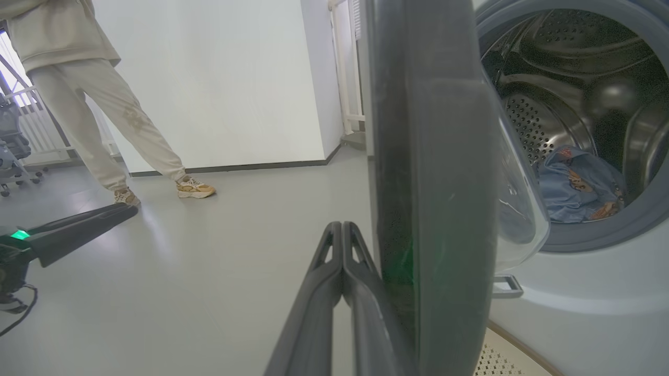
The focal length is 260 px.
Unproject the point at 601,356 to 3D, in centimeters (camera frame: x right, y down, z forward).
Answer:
(36.2, 20.3, 31.9)

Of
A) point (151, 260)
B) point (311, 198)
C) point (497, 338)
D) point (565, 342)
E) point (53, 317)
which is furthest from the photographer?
point (311, 198)

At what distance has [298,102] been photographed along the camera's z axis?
5.469 ft

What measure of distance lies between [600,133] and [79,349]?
1.42 metres

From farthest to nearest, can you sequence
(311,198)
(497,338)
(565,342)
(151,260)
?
1. (311,198)
2. (151,260)
3. (497,338)
4. (565,342)

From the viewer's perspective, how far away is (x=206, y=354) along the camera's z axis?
2.114 feet

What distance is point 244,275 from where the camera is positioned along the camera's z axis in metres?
0.93

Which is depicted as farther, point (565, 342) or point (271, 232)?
point (271, 232)

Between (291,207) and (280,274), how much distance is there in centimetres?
55.5

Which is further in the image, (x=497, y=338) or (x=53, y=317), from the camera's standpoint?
(x=53, y=317)

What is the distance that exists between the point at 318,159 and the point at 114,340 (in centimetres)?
146.4

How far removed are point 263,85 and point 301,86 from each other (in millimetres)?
248

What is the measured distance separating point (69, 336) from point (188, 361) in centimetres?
45.5

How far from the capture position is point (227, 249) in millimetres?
1107

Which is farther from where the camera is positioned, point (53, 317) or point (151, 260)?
point (151, 260)

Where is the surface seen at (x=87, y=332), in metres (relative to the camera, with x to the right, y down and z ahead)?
(-0.756, 0.389, 0.755)

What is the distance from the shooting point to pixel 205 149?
1.84 m

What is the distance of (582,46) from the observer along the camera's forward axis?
0.49 meters

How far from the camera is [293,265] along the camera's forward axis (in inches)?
37.16

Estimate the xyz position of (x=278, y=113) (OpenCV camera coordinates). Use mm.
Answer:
(-357, -624, 1700)

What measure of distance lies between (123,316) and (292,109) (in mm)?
1393

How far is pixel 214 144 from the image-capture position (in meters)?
1.82

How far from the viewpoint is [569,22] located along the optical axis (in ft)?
1.59
